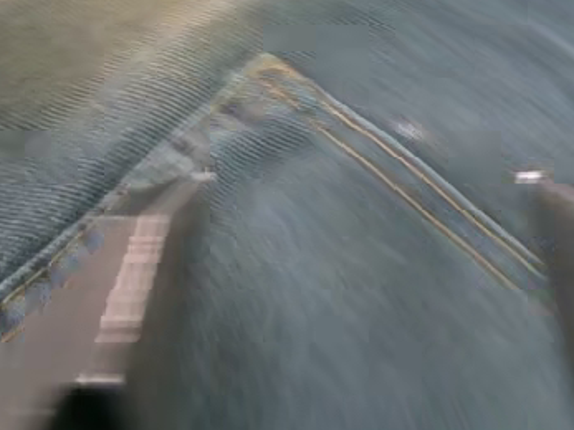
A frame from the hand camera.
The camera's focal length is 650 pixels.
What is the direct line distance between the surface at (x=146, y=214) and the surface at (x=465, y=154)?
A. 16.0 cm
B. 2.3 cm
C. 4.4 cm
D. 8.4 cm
D
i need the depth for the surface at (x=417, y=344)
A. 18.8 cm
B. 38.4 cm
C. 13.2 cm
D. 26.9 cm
C
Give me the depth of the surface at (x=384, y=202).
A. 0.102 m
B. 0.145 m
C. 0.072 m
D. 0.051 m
B
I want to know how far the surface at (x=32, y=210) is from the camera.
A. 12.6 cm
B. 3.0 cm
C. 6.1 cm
A
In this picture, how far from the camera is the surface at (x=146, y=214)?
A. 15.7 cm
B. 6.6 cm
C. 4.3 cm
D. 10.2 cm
D
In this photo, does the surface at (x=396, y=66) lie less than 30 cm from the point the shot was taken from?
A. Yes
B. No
A
